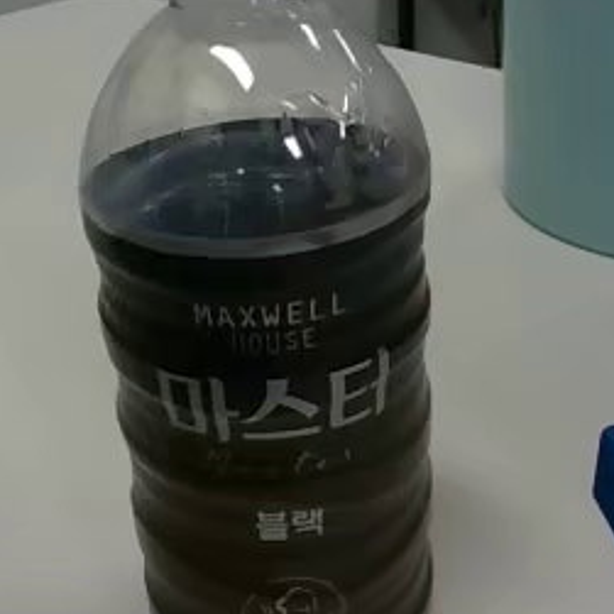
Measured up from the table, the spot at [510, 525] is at 0.0 inches.
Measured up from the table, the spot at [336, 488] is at 2.6 inches.
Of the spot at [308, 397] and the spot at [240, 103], the spot at [240, 103] is higher.
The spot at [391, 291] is 4.1 inches above the table.
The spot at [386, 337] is 3.7 inches above the table.
